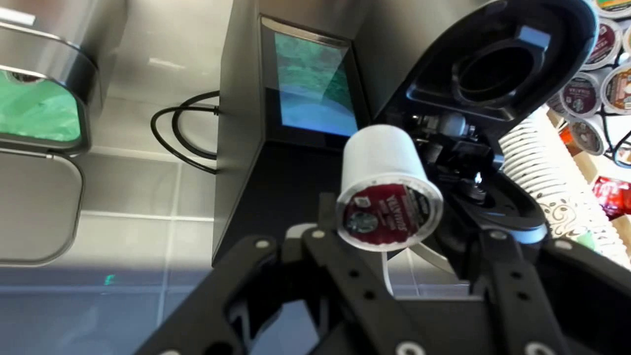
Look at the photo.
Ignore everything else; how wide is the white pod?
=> roughly 4cm
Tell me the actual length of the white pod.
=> Roughly 6cm at its longest.
